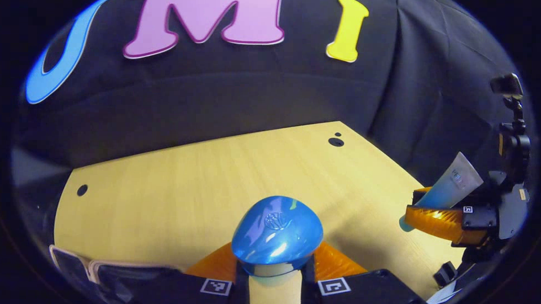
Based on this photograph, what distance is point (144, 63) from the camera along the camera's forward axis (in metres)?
0.260

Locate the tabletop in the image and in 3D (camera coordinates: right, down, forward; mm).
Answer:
(187,186), at (-192, 89, 368)

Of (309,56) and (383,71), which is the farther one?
(383,71)

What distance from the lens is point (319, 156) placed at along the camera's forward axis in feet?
1.625

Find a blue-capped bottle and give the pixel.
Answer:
(276,235)

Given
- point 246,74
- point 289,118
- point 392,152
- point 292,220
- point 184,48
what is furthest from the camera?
point 392,152

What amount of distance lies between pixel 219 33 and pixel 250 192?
0.407m

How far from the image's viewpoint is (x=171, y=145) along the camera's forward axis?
0.463 m

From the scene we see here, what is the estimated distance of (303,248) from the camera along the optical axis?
0.078m

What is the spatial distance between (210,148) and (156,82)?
262 mm

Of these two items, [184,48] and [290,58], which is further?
[290,58]

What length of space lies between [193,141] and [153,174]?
0.530 feet

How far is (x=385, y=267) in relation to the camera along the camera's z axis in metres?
0.212

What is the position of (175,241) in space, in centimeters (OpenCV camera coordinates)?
(-17.8, 18.6, 25.3)

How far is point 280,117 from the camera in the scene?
0.544 m

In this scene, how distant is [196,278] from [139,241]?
12.02 inches

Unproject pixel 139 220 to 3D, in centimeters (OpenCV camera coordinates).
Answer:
(-27.9, 16.1, 27.2)

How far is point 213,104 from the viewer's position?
418 millimetres

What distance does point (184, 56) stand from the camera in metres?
0.295
